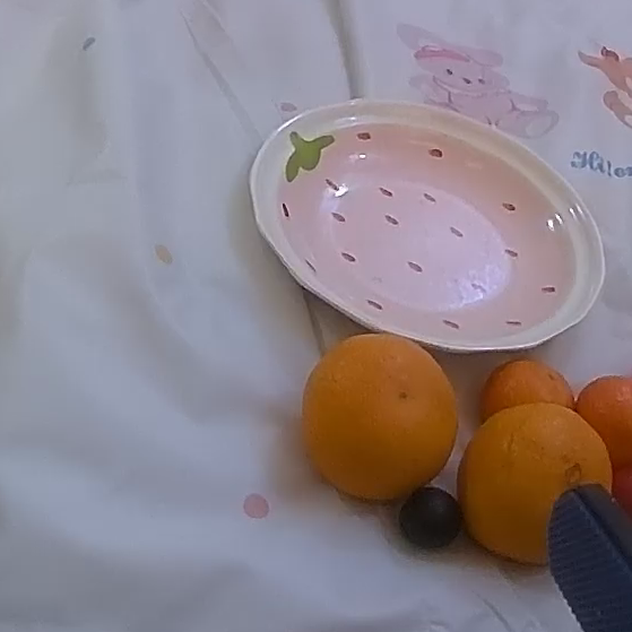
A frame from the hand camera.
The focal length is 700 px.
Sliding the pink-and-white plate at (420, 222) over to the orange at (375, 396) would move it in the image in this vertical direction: down.
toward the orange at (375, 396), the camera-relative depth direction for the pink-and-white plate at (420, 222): closer
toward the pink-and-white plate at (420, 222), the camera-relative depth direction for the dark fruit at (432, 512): farther
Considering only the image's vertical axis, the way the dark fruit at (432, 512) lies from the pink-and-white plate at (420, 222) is down.
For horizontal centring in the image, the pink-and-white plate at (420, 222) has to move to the left.
